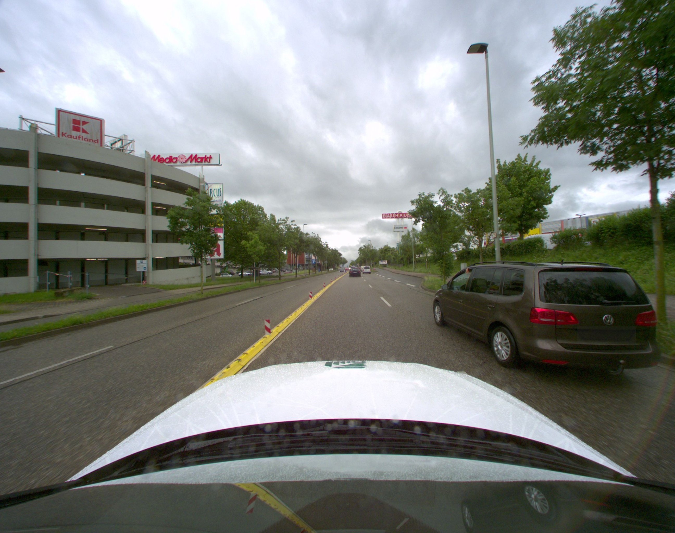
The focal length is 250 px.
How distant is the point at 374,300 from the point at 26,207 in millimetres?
28846

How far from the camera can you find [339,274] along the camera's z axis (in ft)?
135

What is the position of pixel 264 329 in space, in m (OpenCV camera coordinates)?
(-1.70, 1.39, 5.54)

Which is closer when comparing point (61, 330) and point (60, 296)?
point (61, 330)

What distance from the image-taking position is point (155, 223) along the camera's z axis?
26.6m

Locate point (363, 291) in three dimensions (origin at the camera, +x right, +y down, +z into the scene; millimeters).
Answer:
(1323, 1637, 15887)

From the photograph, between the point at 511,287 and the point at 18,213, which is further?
the point at 18,213

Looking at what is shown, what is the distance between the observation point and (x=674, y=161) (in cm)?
490

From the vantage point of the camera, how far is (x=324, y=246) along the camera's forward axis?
55505mm

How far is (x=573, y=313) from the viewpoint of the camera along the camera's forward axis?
2786mm

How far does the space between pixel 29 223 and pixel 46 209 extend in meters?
1.54

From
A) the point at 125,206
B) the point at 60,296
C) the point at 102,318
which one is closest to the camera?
the point at 102,318

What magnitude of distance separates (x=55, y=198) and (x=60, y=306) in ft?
53.8

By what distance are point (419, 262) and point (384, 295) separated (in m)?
48.8

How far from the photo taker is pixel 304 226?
50654 millimetres

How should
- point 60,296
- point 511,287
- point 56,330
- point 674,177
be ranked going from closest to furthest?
point 511,287 → point 674,177 → point 56,330 → point 60,296

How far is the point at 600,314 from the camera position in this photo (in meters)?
2.73

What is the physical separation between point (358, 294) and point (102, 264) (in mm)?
28480

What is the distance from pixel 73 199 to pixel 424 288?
32.8m

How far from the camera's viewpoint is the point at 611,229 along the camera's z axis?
15056mm

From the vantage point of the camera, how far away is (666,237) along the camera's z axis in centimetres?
1263

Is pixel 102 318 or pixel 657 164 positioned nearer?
pixel 657 164

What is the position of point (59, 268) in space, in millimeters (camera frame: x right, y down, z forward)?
(-26827, 313, 23988)
